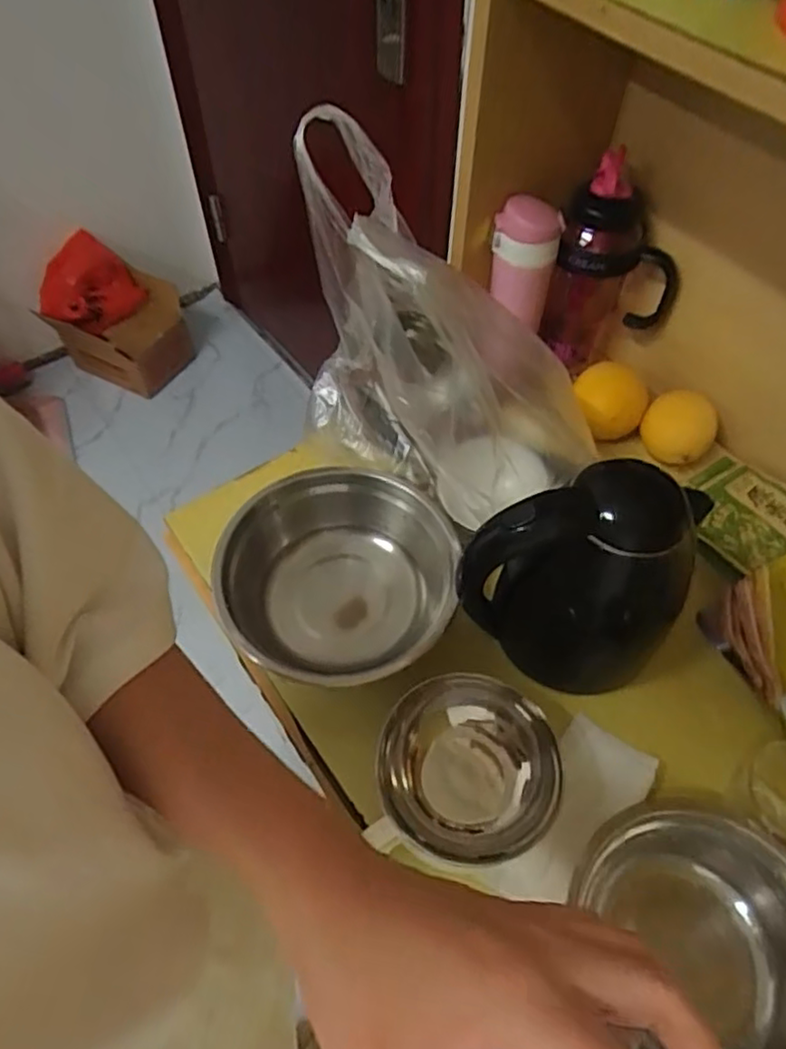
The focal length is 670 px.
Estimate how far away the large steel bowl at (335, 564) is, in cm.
68.2
